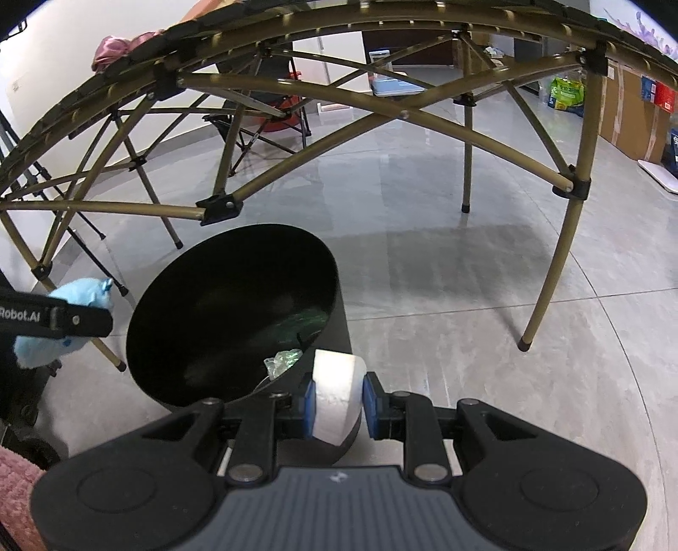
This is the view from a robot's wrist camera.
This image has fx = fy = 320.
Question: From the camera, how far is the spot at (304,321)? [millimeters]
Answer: 452 mm

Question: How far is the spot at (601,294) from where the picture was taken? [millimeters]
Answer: 524 mm

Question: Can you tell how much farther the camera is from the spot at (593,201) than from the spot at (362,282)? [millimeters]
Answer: 98 mm

